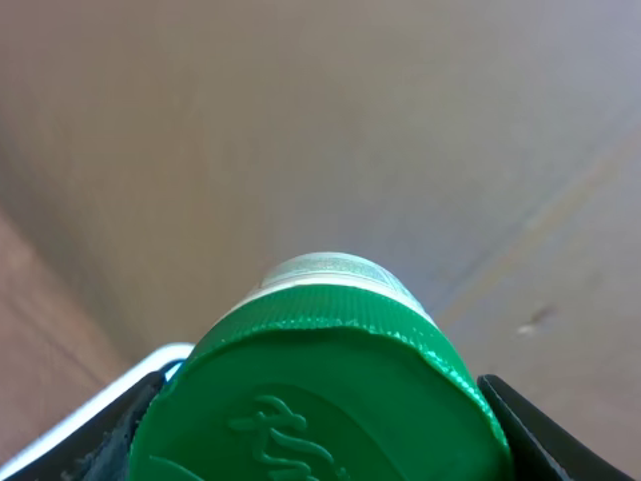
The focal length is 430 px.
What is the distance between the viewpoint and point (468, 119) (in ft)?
0.767

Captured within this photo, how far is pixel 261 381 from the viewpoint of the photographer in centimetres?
6.5

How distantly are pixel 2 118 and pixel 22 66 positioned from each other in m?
0.050

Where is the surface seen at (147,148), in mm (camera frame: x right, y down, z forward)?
(-128, -68, 324)

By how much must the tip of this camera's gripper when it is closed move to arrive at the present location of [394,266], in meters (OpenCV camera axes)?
(0.042, -0.019, 0.164)

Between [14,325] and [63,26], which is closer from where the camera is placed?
[14,325]

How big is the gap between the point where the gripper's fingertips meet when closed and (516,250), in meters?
0.174

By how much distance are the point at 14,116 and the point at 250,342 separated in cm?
41.7

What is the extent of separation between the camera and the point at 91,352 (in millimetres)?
319

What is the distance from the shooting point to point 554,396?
0.762 ft

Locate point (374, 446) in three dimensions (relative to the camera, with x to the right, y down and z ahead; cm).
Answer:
(0.8, 3.1, 6.4)

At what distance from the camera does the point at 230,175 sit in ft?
0.978

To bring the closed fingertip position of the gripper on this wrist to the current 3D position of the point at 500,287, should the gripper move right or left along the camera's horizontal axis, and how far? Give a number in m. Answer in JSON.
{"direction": "right", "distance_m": 0.097}

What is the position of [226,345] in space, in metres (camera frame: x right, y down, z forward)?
(-0.014, 0.016, 0.065)

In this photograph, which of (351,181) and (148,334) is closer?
(351,181)

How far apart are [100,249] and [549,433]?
35.6 cm

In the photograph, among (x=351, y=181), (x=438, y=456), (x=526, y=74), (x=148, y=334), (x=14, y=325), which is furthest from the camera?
(x=148, y=334)

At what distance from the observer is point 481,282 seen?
0.240 metres

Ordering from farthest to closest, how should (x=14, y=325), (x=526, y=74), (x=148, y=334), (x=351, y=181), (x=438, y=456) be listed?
1. (x=148, y=334)
2. (x=14, y=325)
3. (x=351, y=181)
4. (x=526, y=74)
5. (x=438, y=456)

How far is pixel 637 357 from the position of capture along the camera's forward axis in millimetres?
215

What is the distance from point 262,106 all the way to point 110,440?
0.247 metres

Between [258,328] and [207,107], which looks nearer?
[258,328]

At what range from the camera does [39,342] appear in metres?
0.299

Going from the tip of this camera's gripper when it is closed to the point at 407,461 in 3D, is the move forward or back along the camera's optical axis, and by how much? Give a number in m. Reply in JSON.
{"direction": "back", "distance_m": 0.030}

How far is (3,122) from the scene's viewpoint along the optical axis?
38.0 centimetres

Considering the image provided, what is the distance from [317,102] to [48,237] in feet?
0.854

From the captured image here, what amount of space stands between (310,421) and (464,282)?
0.650ft
